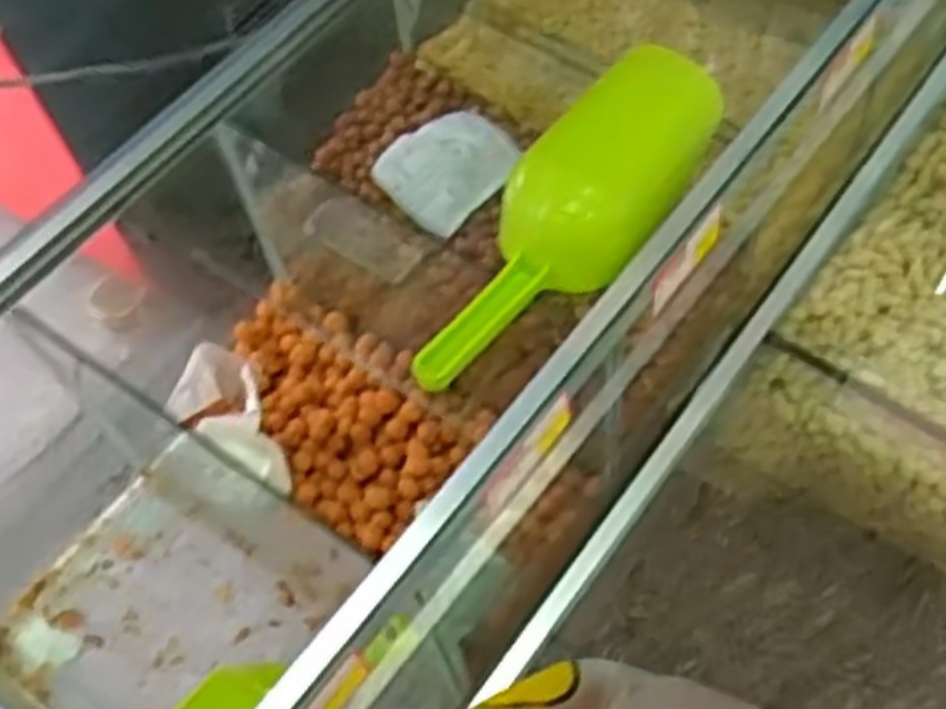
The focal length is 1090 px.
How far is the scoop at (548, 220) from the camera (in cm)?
57.4
